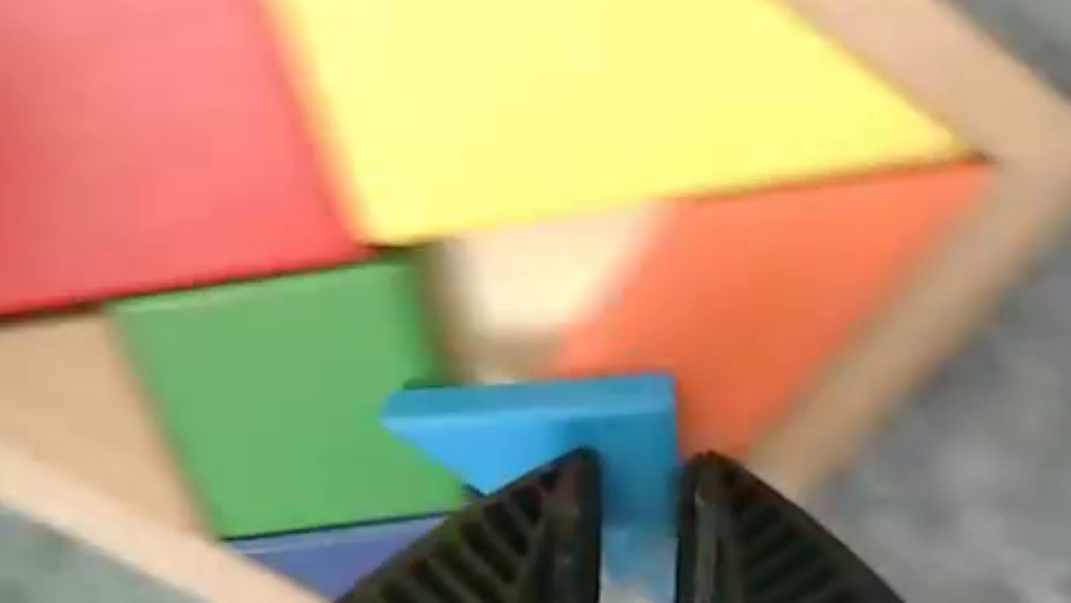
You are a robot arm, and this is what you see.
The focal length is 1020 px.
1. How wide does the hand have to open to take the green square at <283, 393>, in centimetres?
Probably around 3.6 centimetres.
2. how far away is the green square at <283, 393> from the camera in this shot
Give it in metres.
I'd say 0.129 metres.
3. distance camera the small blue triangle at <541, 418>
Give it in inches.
5.0 inches, roughly.
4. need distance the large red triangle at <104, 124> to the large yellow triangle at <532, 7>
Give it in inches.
Just about 2.0 inches.
